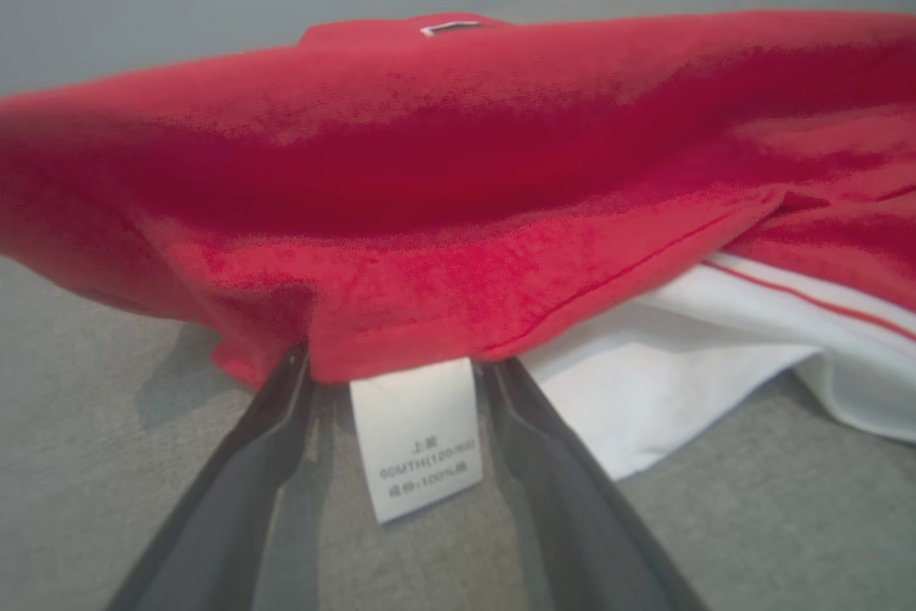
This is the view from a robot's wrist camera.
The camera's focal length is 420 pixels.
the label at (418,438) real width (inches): 1.0
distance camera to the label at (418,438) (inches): 3.4
